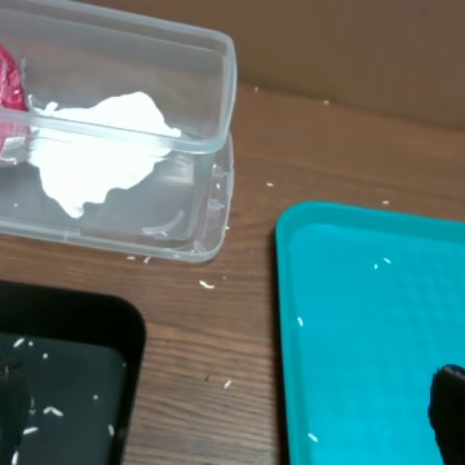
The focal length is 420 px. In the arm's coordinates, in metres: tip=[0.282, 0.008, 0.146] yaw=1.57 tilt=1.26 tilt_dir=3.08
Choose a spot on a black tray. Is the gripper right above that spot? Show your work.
Black tray: at (83, 327)
Going straight down, the gripper lands: below the image
Gap right in the image ≈ -0.063 m
Gap up in the image ≈ 0.094 m
Image right, in the arm's axes = (cos(yaw), sin(yaw)) = (cos(1.57), sin(1.57)) = (0.001, 1.000)
Image up, in the arm's axes = (-sin(yaw), cos(yaw)) = (-1.000, 0.001)
Move = gap right * image right + gap up * image up = -0.063 * (0.001, 1.000) + 0.094 * (-1.000, 0.001) = (-0.094, -0.063) m
Target = tip + move = (0.282, 0.008) + (-0.094, -0.063) = (0.188, -0.055) m
Length of the move = sqrt((-0.094)^2 + (-0.063)^2) = 0.113 m
Lined up (within 0.02 m)? 0.113 >= 0.02, so no
